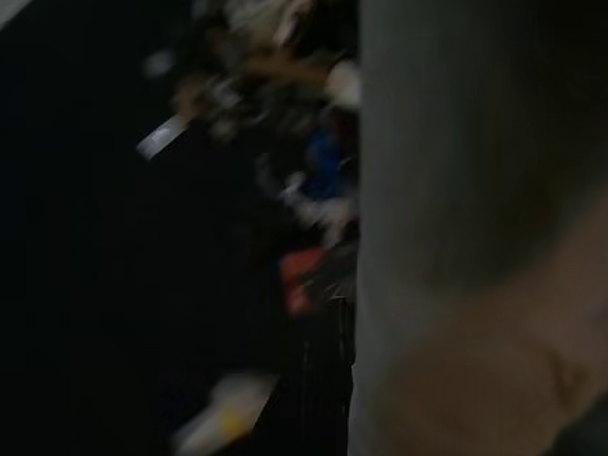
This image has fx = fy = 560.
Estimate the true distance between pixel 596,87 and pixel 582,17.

10 mm

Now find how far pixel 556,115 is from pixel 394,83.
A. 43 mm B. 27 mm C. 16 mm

B. 27 mm

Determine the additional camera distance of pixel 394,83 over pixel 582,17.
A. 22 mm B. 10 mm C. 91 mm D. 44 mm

A. 22 mm

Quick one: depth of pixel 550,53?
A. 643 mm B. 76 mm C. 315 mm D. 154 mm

B. 76 mm

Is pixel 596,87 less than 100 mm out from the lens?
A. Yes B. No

A. Yes

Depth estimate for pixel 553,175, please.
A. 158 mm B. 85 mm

B. 85 mm

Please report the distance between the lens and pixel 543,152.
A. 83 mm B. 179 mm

A. 83 mm

